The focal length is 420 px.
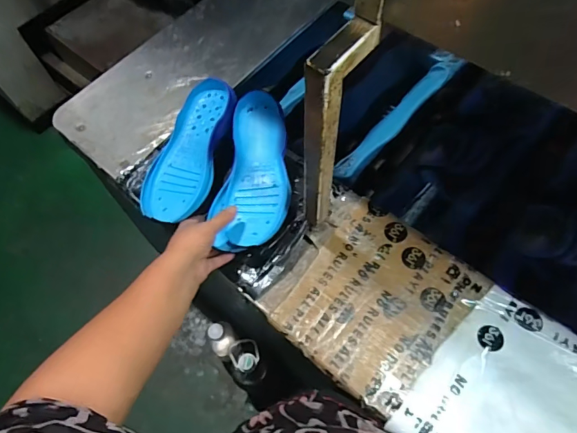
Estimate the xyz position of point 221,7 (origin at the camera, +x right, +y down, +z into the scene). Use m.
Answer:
(-0.148, -0.462, 0.906)

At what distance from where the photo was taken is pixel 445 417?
52.5 cm

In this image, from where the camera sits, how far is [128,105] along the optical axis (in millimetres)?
781

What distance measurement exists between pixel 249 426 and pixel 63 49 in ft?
4.571

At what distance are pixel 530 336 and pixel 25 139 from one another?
5.993 ft

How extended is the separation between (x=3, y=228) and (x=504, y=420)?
1.651m

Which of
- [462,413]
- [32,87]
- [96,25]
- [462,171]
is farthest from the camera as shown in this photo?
[32,87]

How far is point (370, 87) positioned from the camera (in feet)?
2.988

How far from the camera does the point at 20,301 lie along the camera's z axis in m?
1.423

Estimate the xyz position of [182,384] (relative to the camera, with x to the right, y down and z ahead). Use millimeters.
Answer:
(-317, 498, 1226)

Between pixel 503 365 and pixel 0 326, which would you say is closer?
pixel 503 365

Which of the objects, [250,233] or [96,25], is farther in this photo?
[96,25]

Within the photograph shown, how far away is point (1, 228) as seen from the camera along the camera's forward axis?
4.890 ft

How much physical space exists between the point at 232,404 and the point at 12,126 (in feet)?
4.693

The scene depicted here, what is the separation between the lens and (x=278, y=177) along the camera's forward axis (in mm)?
629

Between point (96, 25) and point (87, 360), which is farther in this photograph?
point (96, 25)

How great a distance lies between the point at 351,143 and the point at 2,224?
53.27 inches

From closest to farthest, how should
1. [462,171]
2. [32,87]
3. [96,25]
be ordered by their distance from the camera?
1. [462,171]
2. [96,25]
3. [32,87]

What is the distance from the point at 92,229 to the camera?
1.459 m

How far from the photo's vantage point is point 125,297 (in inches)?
17.28

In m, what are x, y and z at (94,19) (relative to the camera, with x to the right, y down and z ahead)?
(-0.651, -0.661, 1.350)

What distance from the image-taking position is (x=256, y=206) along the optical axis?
24.40 inches

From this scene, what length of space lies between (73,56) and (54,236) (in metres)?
0.650
